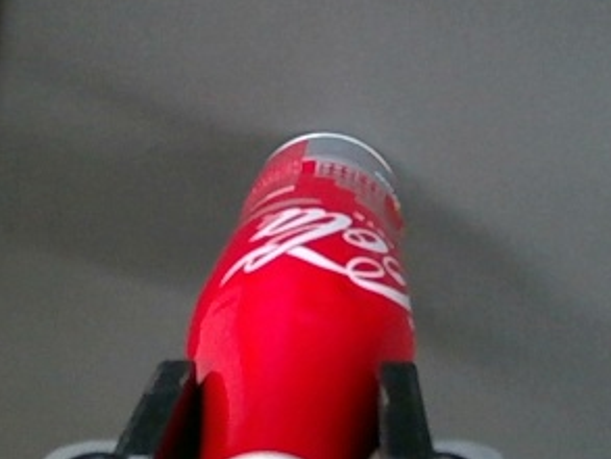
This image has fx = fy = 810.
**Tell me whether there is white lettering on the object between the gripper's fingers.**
Yes, there is white lettering on it.

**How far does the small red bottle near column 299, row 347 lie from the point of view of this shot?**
151 millimeters

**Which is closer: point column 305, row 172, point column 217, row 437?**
Point column 217, row 437

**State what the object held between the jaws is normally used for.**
Holding a drink.

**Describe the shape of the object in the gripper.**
It is shaped like a cylinder.

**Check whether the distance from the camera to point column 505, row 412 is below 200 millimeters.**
No

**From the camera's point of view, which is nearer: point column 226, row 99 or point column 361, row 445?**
Point column 361, row 445

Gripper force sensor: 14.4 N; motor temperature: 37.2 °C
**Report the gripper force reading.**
The gripper force reading is 14.4 N.

